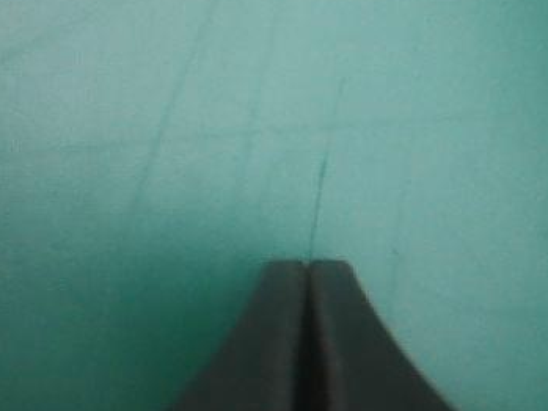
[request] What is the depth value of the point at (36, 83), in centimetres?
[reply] The camera is 13.2 cm from the point at (36, 83).
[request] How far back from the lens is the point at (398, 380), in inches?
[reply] 3.4 in.
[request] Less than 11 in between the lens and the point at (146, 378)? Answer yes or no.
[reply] Yes.
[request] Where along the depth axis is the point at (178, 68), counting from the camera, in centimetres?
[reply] Estimated at 13.4 cm.
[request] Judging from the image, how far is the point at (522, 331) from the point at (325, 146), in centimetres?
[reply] Looks like 4.6 cm.
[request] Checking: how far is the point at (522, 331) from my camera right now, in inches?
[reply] The camera is 5.3 in from the point at (522, 331).
